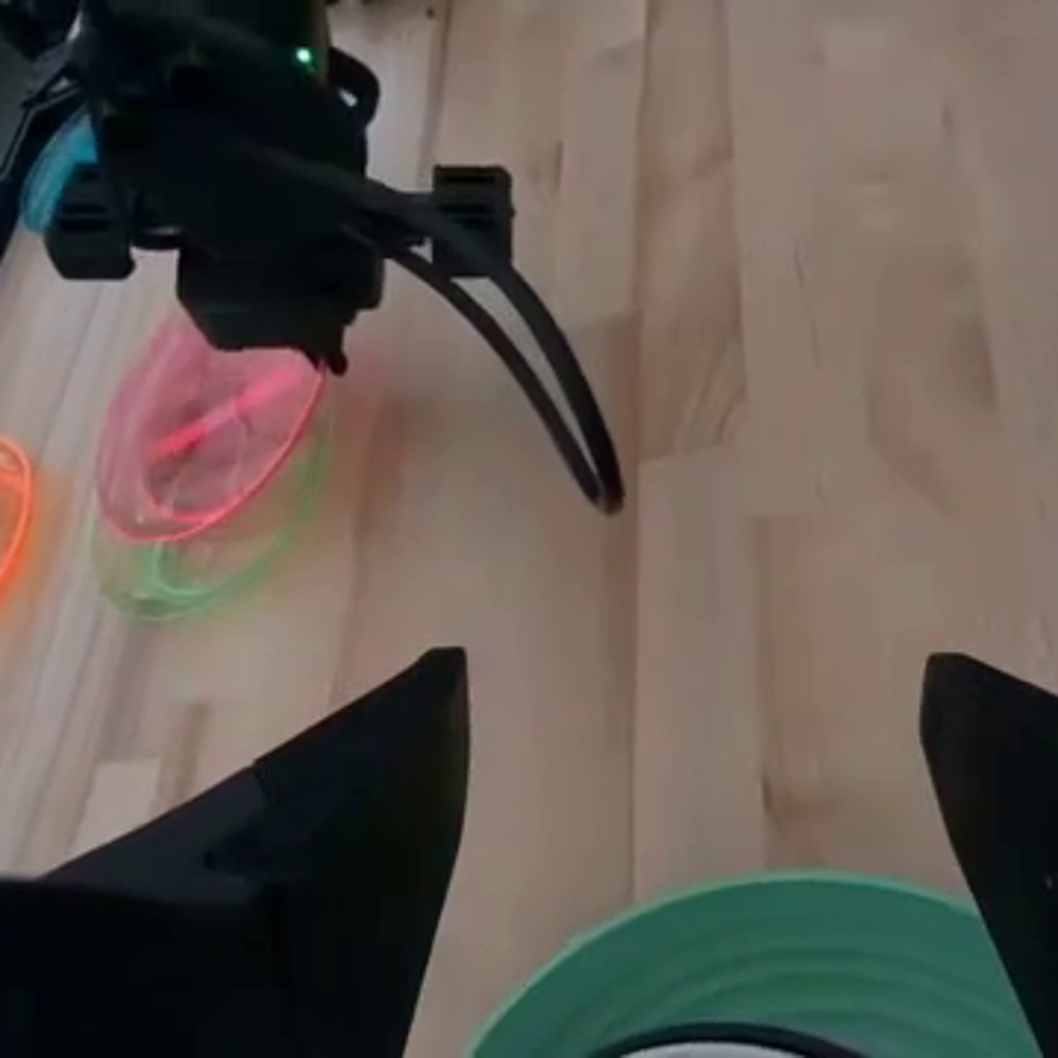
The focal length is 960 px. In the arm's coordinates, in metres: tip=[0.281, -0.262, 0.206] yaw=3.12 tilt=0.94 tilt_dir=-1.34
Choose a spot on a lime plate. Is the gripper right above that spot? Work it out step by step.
Lime plate: pixel (224, 536)
Going straight down, the gripper lands at: (893, 944)
Offset right in the picture ≈ -0.290 m
Offset up in the picture ≈ 0.203 m
Picture right, in the arm's axes = (cos(yaw), sin(yaw)) = (cos(3.12), sin(3.12)) = (-1.000, 0.022)
Picture up, in the arm's axes = (-sin(yaw), cos(yaw)) = (-0.022, -1.000)
Move = offset right × picture right + offset up × picture up = -0.290 × (-1.000, 0.022) + 0.203 × (-0.022, -1.000) = (0.286, -0.209) m
Goal = tip + move = (0.281, -0.262) + (0.286, -0.209) = (0.567, -0.471) m
Length of the move = √(0.286² + (-0.209)²) = 0.354 m
Lined up (within 0.02 m)? 0.354 ≥ 0.02, so no
